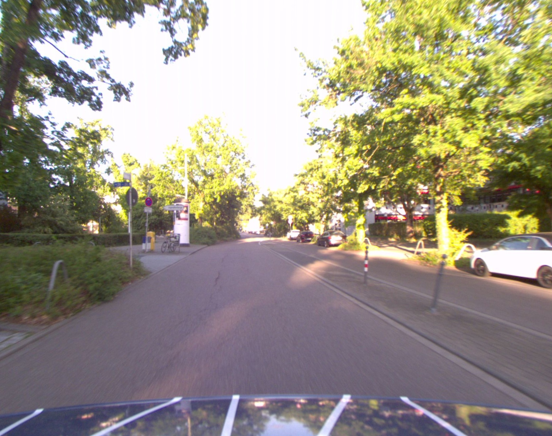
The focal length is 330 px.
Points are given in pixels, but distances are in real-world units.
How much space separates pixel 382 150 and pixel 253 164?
2886cm

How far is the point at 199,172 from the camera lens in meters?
38.8

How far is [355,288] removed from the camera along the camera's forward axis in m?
9.17

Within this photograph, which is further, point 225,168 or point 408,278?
point 225,168

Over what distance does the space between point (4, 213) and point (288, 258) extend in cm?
2396

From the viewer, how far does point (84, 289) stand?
6237mm

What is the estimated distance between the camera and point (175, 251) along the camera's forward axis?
21.6 m

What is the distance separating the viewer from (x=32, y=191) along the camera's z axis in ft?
80.2

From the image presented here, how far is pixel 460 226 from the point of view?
28.8m

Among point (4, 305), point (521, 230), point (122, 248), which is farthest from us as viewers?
point (521, 230)

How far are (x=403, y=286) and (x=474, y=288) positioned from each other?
1873 millimetres

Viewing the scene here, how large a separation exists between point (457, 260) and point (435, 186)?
3.57 metres

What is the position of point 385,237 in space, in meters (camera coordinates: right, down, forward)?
(12.91, 2.50, 42.25)

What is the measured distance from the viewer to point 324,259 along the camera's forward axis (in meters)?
18.2

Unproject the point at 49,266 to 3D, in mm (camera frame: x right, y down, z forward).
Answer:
(-5847, 1222, 7687)

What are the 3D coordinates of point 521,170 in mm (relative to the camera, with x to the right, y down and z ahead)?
(11434, -2201, 17355)

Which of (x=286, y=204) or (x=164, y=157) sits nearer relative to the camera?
(x=164, y=157)

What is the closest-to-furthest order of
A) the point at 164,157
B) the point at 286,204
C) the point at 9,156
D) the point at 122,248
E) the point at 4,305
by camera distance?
1. the point at 4,305
2. the point at 9,156
3. the point at 122,248
4. the point at 164,157
5. the point at 286,204

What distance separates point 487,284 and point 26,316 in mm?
12094

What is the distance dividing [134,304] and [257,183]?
112 feet

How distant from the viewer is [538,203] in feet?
58.9

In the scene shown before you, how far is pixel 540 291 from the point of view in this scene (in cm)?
977
